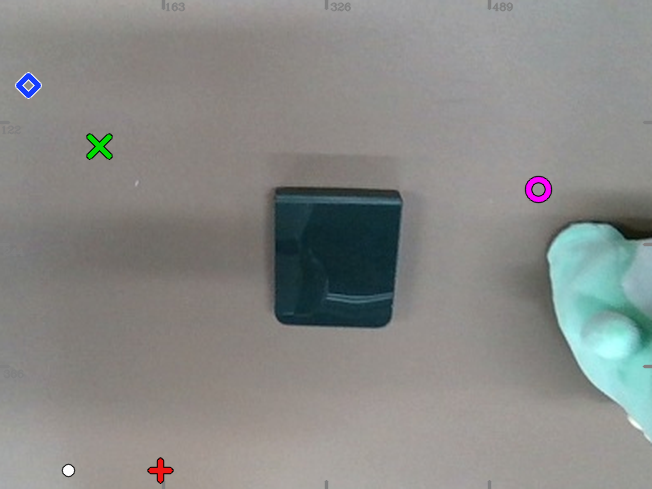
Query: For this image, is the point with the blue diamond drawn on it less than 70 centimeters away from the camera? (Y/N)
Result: Y
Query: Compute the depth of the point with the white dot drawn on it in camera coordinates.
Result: 45.8 centimeters
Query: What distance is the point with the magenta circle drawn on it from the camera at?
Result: 37.0 centimeters
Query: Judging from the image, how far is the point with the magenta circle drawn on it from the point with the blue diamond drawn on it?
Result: 29.0 centimeters
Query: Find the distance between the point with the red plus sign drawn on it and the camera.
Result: 45.6 centimeters
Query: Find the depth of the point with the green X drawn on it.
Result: 36.1 centimeters
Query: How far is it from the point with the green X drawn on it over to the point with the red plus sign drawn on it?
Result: 24.4 centimeters
